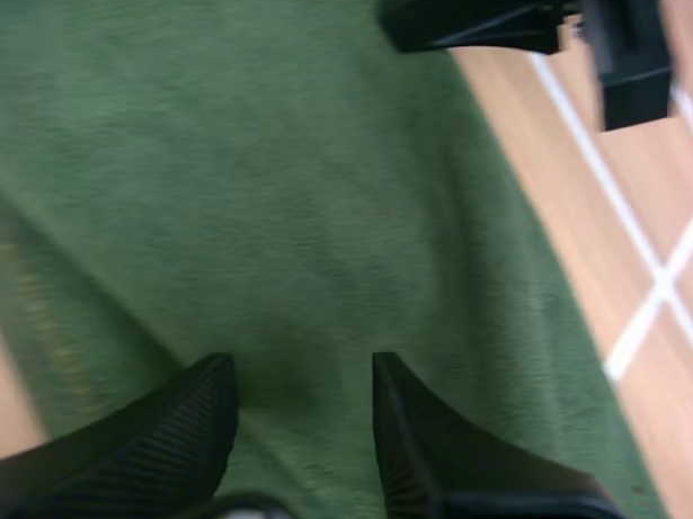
<question>Quick one: depth of point (482,36)?
(A) 18.5 cm
(B) 34.9 cm</question>
<answer>A</answer>
<question>If you stretched a string from point (357,345) straight to point (389,186), how long would it be?
(A) 6.5 cm
(B) 3.2 cm</question>
<answer>A</answer>
<question>In terms of distance to the camera, which is greater: point (426,127) or point (611,171)?
(A) point (426,127)
(B) point (611,171)</question>
<answer>B</answer>
